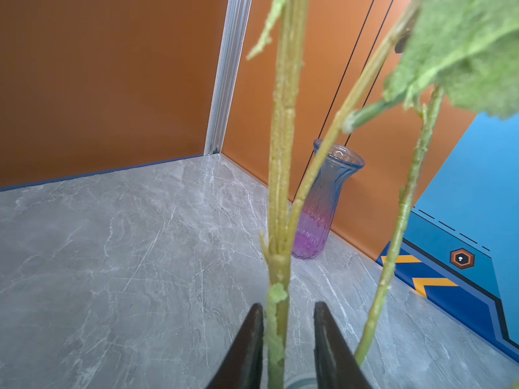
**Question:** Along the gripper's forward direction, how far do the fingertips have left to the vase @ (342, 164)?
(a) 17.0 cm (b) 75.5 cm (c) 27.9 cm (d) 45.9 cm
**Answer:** (c)

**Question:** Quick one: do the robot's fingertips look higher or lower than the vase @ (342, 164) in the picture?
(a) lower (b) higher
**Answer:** (a)

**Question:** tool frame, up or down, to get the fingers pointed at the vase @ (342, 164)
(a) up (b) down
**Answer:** (b)

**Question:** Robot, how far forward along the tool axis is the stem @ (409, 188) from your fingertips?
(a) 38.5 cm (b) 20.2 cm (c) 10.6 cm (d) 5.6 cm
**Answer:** (d)

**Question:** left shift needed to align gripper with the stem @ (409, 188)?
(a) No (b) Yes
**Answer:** (a)

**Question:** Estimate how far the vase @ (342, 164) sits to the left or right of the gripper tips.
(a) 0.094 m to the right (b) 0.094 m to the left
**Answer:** (a)

